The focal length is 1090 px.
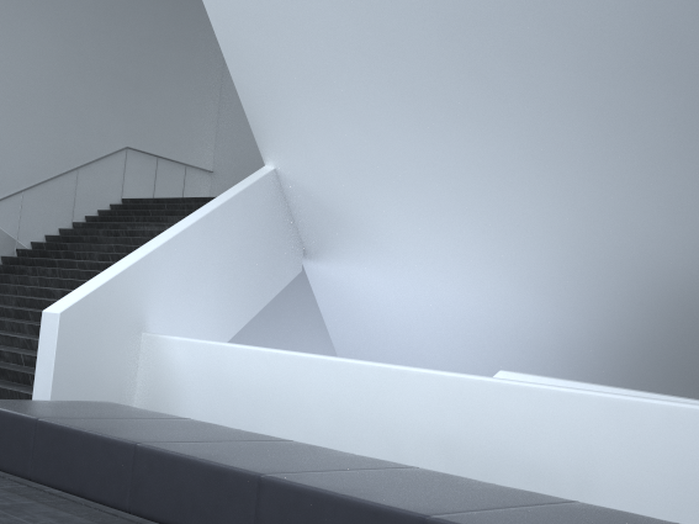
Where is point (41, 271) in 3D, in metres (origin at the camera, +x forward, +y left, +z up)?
(18.07, 5.18, -0.18)

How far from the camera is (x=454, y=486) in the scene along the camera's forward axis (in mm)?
6591

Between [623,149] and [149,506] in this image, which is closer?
[149,506]

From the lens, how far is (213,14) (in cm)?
1457

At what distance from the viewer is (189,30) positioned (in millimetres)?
24605

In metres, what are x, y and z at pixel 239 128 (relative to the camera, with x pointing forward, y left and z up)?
(25.35, 2.56, 3.11)

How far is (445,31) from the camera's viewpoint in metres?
11.6

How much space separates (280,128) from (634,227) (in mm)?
5719

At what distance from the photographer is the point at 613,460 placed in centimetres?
895

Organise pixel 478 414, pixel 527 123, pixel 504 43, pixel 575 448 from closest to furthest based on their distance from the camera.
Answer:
pixel 575 448, pixel 478 414, pixel 504 43, pixel 527 123

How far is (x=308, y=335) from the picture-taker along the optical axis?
23.2m

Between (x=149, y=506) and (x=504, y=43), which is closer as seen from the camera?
(x=149, y=506)

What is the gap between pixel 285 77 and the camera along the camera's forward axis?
14554 millimetres

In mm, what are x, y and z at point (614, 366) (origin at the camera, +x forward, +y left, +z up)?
(14501, -3367, -1321)

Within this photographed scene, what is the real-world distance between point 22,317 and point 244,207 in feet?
11.9

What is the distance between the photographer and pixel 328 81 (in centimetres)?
1392

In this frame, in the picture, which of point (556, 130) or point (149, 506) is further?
point (556, 130)

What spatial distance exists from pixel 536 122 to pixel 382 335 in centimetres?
782

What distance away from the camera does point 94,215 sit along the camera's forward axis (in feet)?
72.1

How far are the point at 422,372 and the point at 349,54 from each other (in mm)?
4578

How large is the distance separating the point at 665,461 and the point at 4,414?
499cm

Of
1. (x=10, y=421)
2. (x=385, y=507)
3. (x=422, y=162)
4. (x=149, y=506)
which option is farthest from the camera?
(x=422, y=162)

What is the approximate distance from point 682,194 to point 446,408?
10.8 ft
